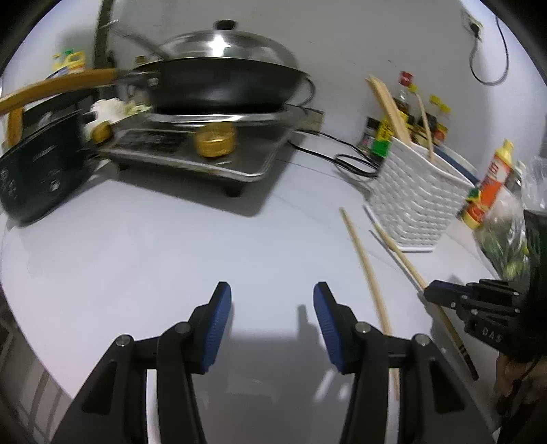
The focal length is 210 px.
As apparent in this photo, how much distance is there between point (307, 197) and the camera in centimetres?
28.6

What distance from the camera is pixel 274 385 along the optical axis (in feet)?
0.373

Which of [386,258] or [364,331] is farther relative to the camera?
[386,258]

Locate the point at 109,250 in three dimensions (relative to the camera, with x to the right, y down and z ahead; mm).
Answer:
(-169, 19, 172)

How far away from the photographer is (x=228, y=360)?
12.4 centimetres

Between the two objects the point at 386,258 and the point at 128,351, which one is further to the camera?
the point at 386,258

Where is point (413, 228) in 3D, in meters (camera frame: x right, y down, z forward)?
(0.165, -0.005, 0.201)

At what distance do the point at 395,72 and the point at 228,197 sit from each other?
23.08 inches

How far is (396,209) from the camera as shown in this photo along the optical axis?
0.217 m

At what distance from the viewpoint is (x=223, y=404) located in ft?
0.325

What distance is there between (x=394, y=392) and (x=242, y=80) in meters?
0.362

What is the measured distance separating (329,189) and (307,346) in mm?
242

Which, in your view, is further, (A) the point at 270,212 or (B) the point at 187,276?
(A) the point at 270,212

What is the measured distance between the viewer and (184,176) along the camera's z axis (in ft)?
0.954

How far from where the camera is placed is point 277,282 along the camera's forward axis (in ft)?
0.585

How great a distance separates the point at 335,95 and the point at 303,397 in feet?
2.134

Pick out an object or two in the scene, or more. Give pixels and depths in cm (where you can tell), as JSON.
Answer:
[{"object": "black cable", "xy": [342, 154]}, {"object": "lidded black wok", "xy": [219, 82], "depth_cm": 20.9}, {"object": "basket", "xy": [417, 198], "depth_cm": 18.2}, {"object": "held chopstick", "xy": [400, 253], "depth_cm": 21.7}, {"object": "dark electric pot", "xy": [38, 171]}, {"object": "loose chopstick", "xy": [366, 266], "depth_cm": 20.1}]

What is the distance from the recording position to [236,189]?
0.255 meters
